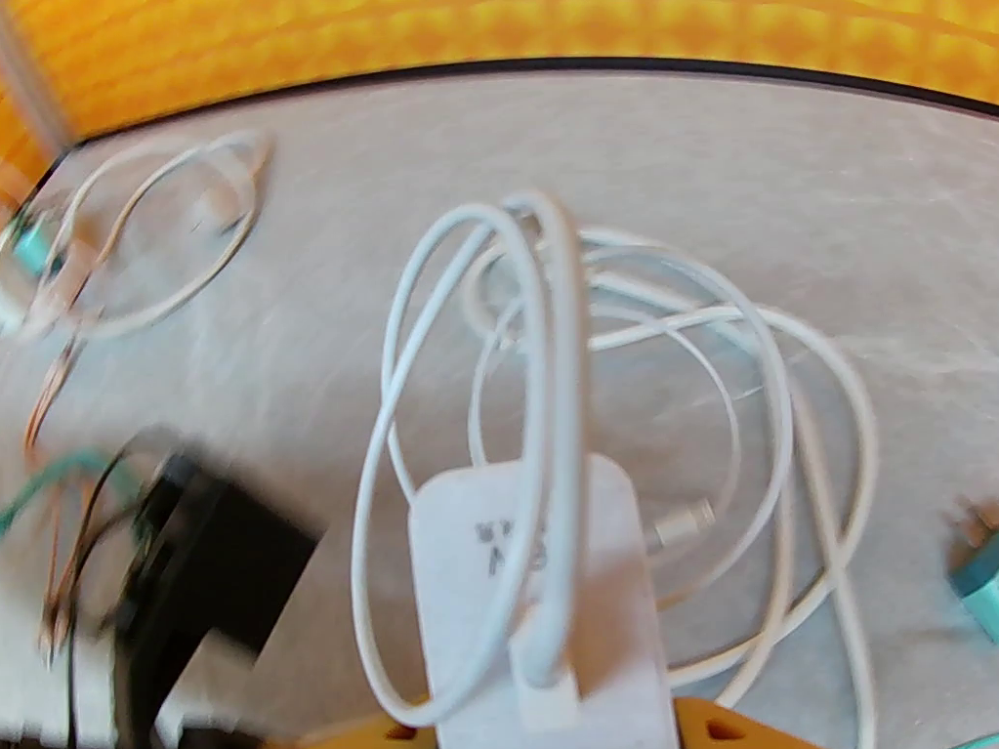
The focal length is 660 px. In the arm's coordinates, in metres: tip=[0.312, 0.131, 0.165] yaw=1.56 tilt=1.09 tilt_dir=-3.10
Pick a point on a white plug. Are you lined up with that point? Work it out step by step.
White plug: pixel (533, 570)
Spot straight below the gripper: (566, 710)
Offset right in the image ~ 0.000 m
Offset up in the image ~ 0.013 m
Image right, in the arm's axes = (cos(yaw), sin(yaw)) = (cos(1.56), sin(1.56)) = (0.011, 1.000)
Image up, in the arm's axes = (-sin(yaw), cos(yaw)) = (-1.000, 0.011)
Move = offset right * image right + offset up * image up = 0.000 * (0.011, 1.000) + 0.013 * (-1.000, 0.011) = (-0.013, 0.000) m
Goal = tip + move = (0.312, 0.131) + (-0.013, 0.000) = (0.299, 0.131) m
Distance to move = sqrt((-0.013)**2 + 0.000**2) = 0.013 m
Lined up (within 0.02 m)? 0.013 < 0.02, so yes
